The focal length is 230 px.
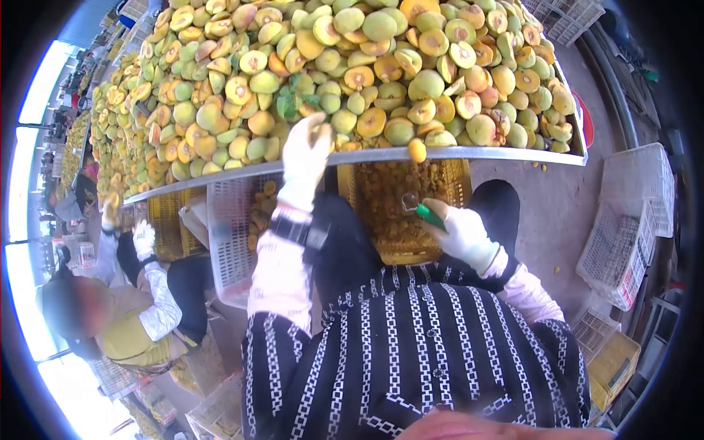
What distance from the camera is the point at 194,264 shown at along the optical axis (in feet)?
2.388

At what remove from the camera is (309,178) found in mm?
334

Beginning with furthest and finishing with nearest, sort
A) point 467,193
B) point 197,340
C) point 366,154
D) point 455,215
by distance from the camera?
1. point 197,340
2. point 467,193
3. point 366,154
4. point 455,215

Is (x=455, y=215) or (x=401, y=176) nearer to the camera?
(x=455, y=215)

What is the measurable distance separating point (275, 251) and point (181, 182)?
18.39 inches

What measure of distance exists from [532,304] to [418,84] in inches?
16.72

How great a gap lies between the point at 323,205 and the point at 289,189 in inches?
3.57

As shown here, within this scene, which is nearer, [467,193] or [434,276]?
[434,276]

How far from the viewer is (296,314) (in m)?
0.289

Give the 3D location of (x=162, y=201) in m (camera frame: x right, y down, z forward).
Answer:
(-1.075, -0.109, 0.953)

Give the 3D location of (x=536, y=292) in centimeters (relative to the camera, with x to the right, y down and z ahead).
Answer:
(30.5, 11.7, 25.7)

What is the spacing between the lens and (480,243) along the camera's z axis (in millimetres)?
314

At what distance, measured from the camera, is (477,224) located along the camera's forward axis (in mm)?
338

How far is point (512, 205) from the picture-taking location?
412 mm

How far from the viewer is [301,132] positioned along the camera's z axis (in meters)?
0.335

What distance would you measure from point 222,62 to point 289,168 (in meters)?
0.319

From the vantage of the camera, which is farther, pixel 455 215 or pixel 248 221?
pixel 248 221

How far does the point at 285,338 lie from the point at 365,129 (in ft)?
1.285

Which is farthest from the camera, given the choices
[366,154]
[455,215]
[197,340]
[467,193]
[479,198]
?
[197,340]

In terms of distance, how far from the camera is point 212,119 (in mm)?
384

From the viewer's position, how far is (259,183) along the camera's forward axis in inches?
37.31

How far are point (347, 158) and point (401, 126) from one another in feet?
0.388

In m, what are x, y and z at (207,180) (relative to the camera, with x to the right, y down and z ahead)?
(-0.365, -0.105, 0.490)
